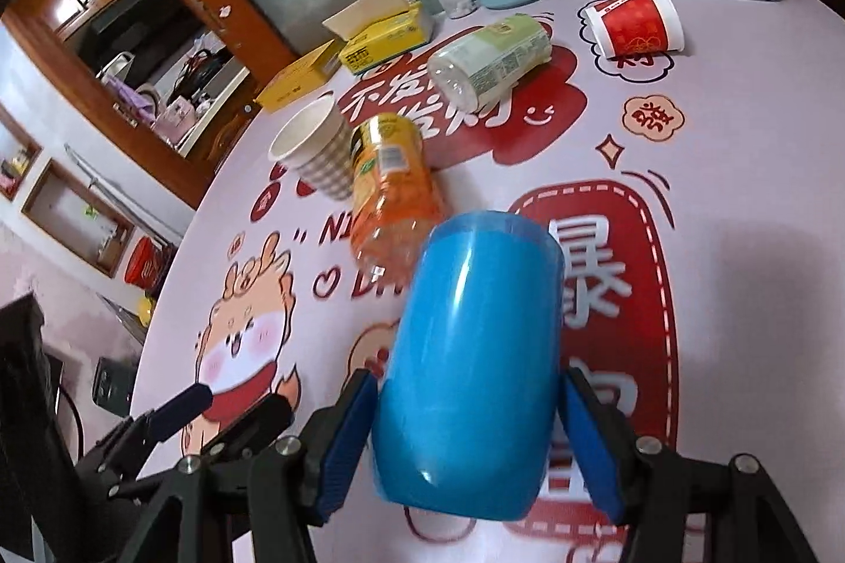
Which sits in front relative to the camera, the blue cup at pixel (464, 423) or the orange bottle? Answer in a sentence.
That's the blue cup.
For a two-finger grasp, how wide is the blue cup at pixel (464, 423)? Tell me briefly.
About 5.7 cm, judging by the image.
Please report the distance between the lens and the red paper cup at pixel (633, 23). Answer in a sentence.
I'd estimate 22.2 cm.
